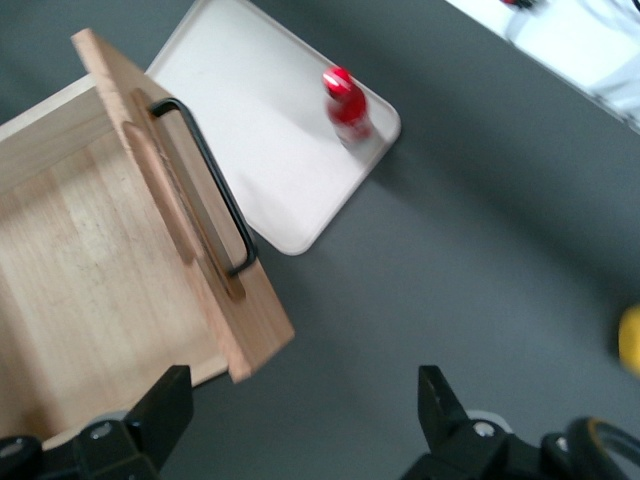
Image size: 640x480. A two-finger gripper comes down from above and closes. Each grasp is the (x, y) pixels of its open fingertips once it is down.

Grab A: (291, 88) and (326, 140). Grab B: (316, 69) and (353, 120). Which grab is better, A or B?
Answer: B

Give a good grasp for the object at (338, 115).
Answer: [[316, 104], [370, 83]]

